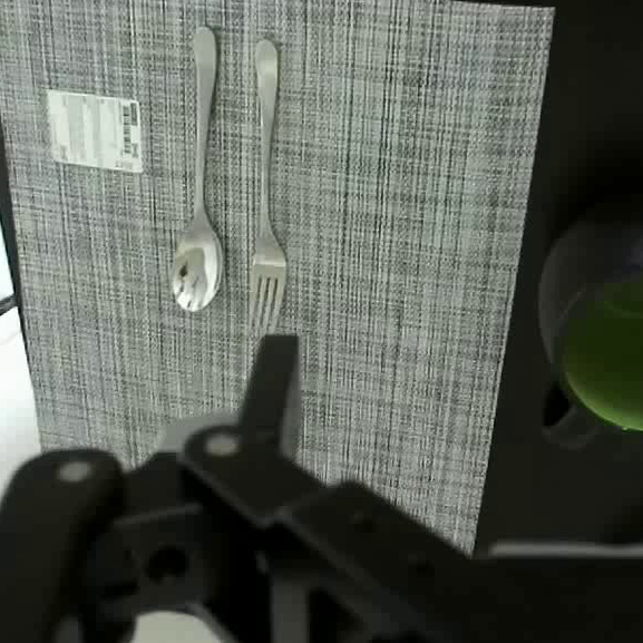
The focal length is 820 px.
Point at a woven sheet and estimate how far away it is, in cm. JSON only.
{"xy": [411, 71], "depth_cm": 44.5}
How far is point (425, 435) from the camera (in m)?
0.537
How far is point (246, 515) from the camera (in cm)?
10.1
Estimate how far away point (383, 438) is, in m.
0.546
